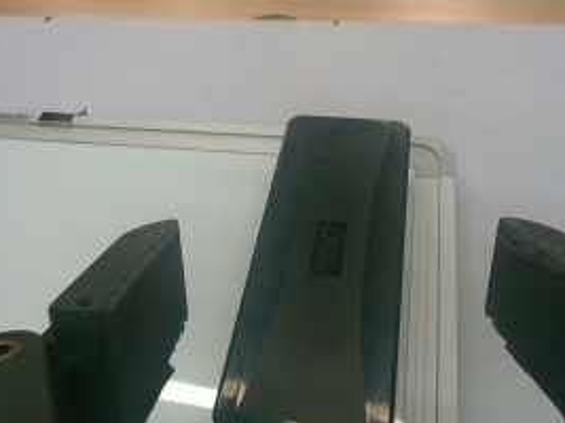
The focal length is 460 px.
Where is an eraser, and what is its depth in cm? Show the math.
Pixel: (329, 282)
Opposite edges: (248, 272), (401, 291)
Size in pixels = √((401 - 248)² + (291 - 272)²) = 154 px
Actual size ≈ 5.0 cm
Depth = focal length × actual size / size in pixels = 460 × 5.0 / 154 = 14.9 cm
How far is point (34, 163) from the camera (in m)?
0.230
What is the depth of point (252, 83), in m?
0.266
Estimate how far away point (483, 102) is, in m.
0.246
